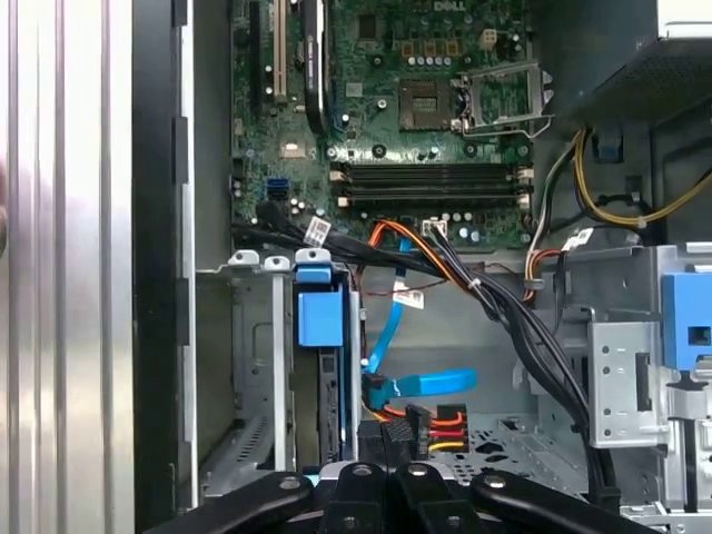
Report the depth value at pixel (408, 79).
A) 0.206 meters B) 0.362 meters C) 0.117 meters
B) 0.362 meters
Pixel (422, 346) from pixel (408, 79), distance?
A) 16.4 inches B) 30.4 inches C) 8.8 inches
C) 8.8 inches
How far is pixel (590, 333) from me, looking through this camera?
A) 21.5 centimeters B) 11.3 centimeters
A) 21.5 centimeters
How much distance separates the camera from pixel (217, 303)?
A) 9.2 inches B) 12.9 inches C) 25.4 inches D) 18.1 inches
B) 12.9 inches
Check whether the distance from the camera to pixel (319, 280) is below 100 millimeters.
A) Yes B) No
B) No
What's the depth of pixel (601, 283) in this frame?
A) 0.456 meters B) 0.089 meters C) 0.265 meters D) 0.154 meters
C) 0.265 meters
